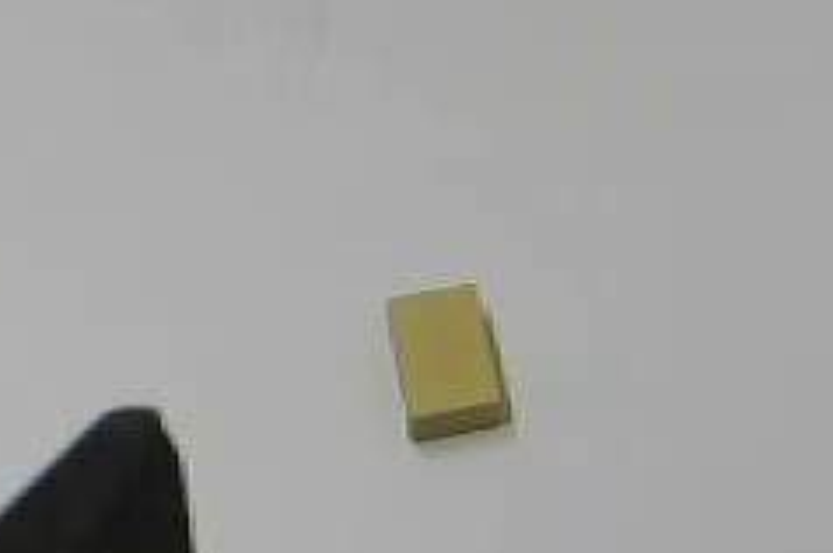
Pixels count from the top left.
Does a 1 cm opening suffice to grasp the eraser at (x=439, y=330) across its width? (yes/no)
no
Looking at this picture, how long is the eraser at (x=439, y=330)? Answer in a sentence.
The estimate for the length of the eraser at (x=439, y=330) is 3.2 cm.
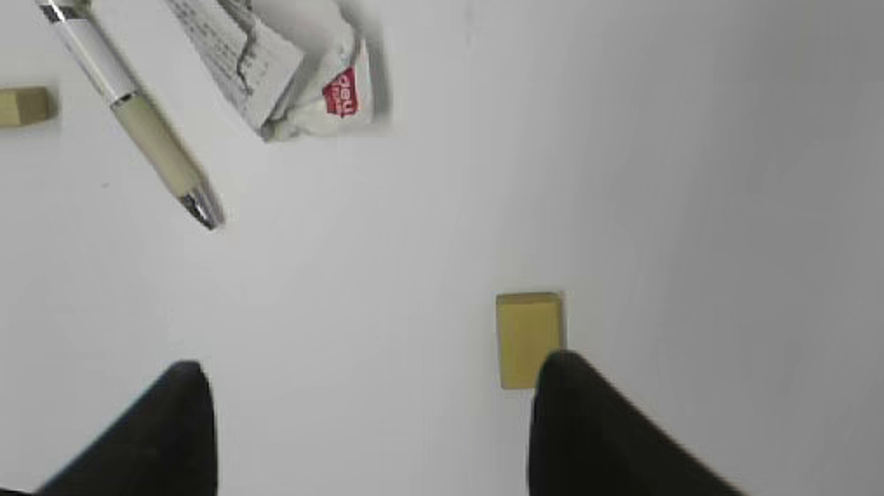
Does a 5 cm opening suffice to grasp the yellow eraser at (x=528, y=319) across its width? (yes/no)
yes
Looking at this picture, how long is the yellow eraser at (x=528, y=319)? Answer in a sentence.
The estimate for the length of the yellow eraser at (x=528, y=319) is 3.4 cm.
